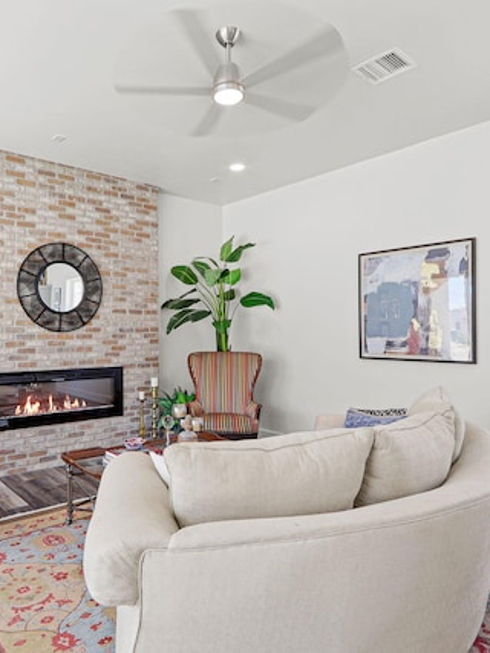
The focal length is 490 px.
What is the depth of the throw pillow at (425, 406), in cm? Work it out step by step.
Edge pixels: (408, 406), (459, 456)
Physical size ≈ 31.4 cm
Size in pixels = √((459 − 408)² + (456 − 406)²) = 71 px
Depth = focal length × physical size / size in pixels = 490 × 31.4 / 71 = 216.7 cm
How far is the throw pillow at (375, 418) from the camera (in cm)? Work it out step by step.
Edge pixels: (345, 417), (406, 417)
Physical size ≈ 31.5 cm
Size in pixels = 406 − 345 = 61 px
Depth = focal length × physical size / size in pixels = 490 × 31.5 / 61 = 253.0 cm
